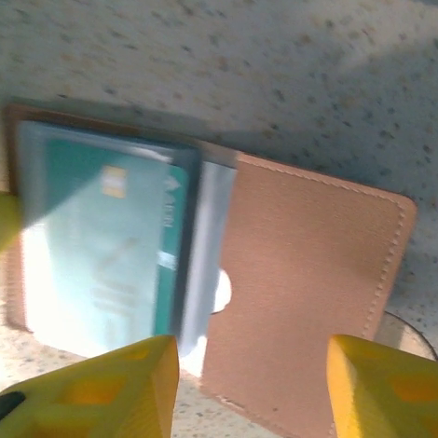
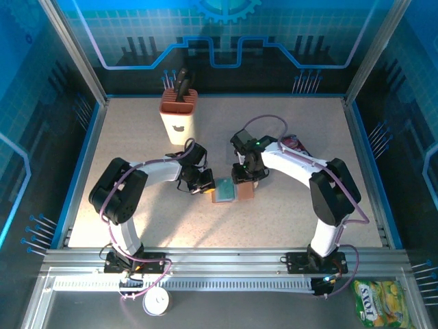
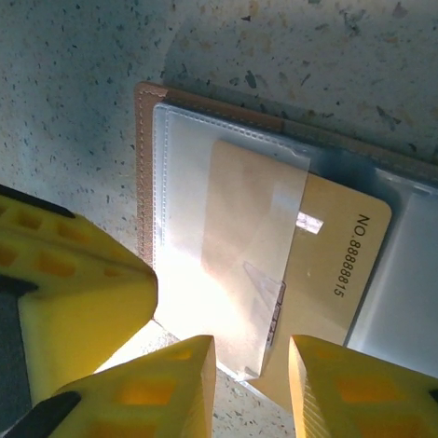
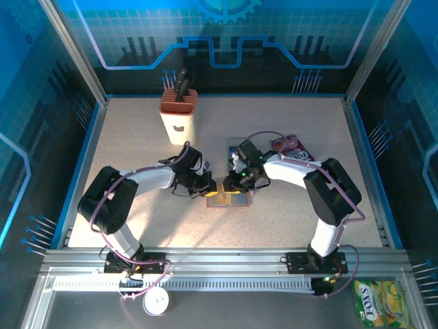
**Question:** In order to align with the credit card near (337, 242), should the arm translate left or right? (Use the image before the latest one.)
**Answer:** right

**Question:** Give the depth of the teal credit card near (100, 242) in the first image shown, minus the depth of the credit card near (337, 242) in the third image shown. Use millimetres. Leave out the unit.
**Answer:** 46

